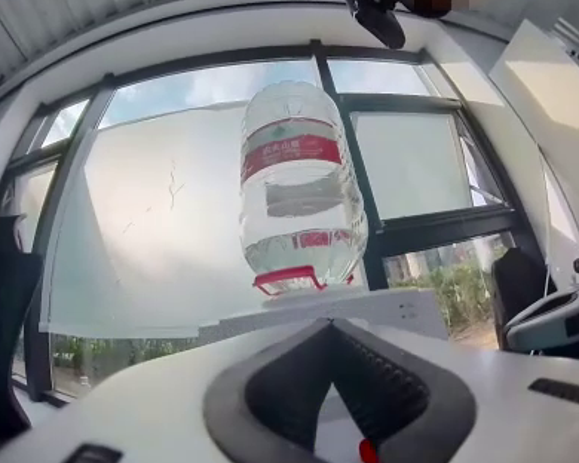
> In three-dimensional space, how far apart are pixel <279, 209> and the dispenser at <345, 310>?
about 173 mm
> Please tell me the depth of the dispenser at <345, 310> as seen from the camera.
about 241 mm
> Tell me how far into the scene pixel <417, 100> sits, measured from the camera.
about 1086 mm
> How far do you reckon pixel <389, 227> is from pixel <152, 340>?
about 1078 mm
